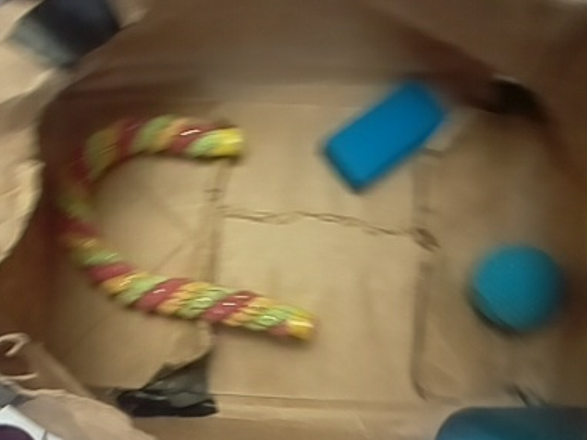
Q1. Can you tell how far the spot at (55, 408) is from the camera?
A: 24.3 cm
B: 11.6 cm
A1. B

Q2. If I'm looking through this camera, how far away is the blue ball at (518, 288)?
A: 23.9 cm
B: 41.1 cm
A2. A

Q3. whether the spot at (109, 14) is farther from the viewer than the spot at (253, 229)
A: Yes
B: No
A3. B

